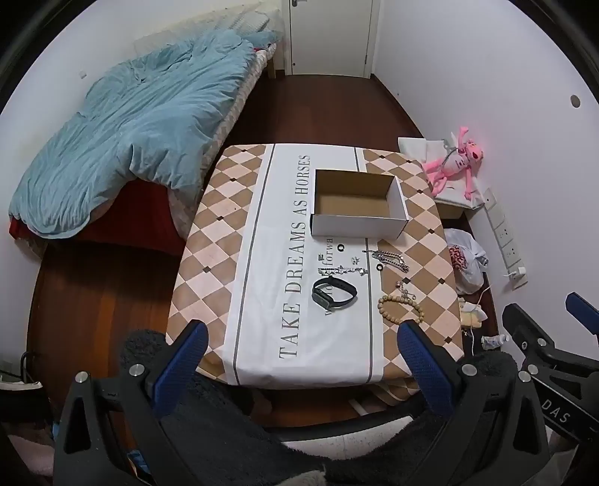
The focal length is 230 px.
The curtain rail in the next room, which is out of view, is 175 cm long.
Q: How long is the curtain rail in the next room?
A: 175 cm
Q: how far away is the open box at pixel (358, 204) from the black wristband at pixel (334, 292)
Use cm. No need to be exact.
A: Estimated: 21 centimeters.
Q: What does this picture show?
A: It shows a small bedroom with an unmade bed, a pink plush toy by the wall, and a cloth-covered table holding an open box, a black wristband and several pieces of jewellery.
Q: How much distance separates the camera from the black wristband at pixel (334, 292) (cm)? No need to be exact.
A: 40 centimeters from the camera.
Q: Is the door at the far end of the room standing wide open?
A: No, the door is closed.
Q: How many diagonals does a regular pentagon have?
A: A regular pentagon has five diagonals.
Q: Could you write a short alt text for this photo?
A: A bedroom table with an open box, a black wristband and some jewellery, seen between the gripper's blue-padded fingers.
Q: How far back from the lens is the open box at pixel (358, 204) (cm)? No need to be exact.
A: Depth: 49 centimeters.
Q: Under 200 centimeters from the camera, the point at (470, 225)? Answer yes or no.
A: Yes
